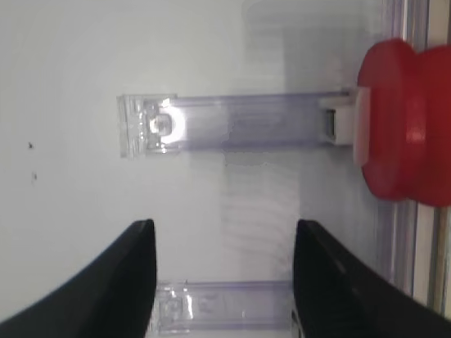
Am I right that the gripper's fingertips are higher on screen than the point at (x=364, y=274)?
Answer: Yes
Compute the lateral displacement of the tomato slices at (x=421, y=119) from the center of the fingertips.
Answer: Right by 8.5 cm
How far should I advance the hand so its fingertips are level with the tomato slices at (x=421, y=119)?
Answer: 6.1 cm
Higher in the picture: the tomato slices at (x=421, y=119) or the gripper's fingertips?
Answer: The tomato slices at (x=421, y=119)
